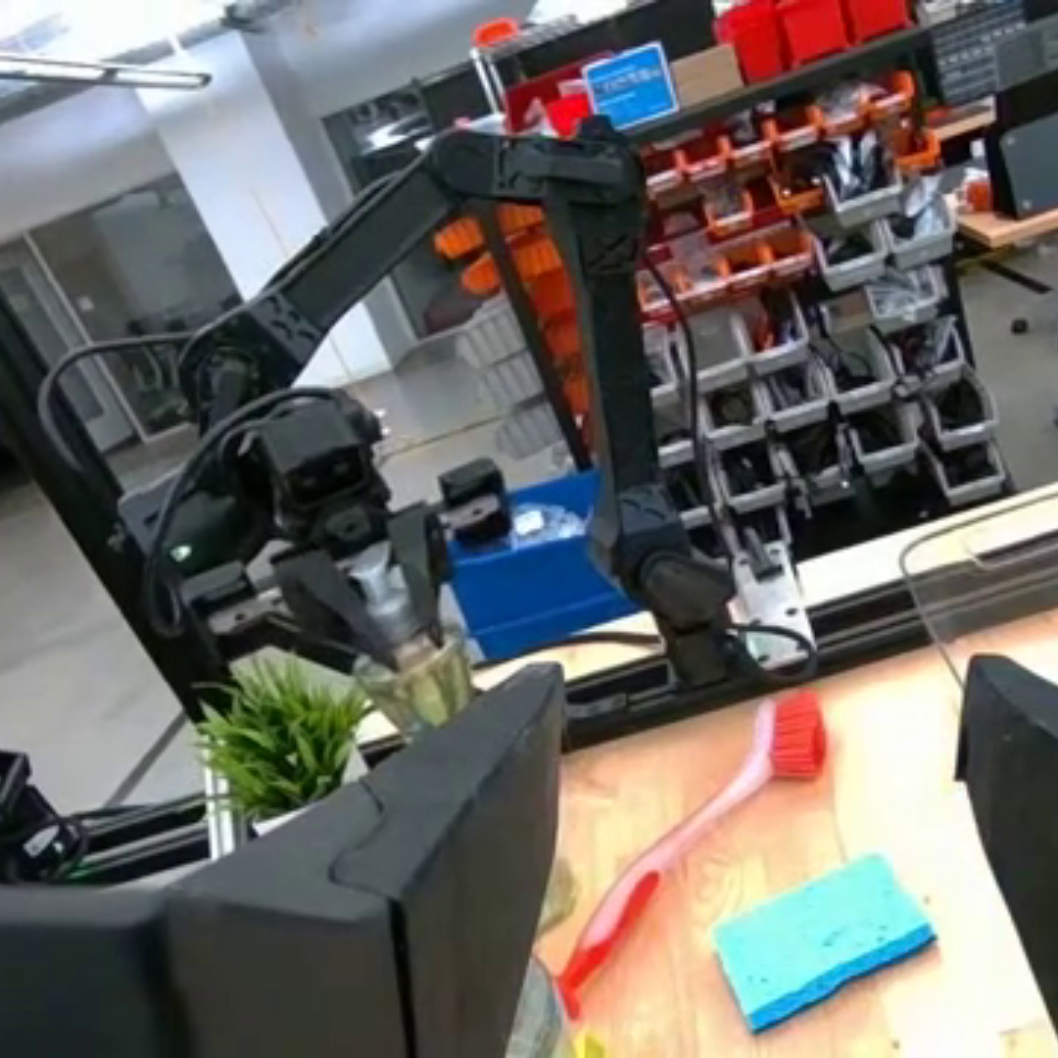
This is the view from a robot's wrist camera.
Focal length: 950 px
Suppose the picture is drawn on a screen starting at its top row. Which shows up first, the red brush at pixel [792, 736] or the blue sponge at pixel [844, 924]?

The red brush

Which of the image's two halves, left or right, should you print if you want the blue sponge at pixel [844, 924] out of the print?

Left

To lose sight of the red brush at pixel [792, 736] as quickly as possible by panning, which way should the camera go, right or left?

Left

